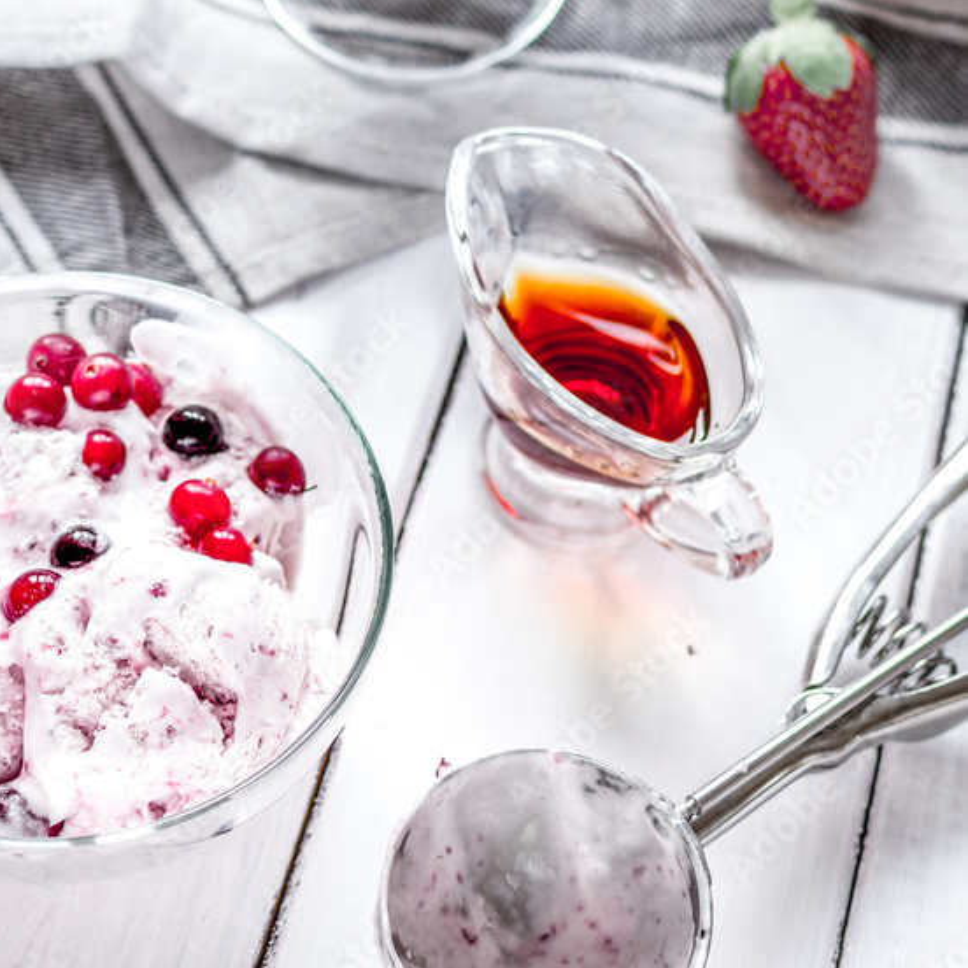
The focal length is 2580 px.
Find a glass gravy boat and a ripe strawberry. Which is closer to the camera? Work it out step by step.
Glass gravy boat: pixel (553, 423), depth ≈ 41.3 cm
Ripe strawberry: pixel (807, 100), depth ≈ 47.9 cm
Depths: 41.3 < 47.9
Closer to the camera: glass gravy boat
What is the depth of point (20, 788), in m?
0.380
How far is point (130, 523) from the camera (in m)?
0.404
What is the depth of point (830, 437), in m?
0.458
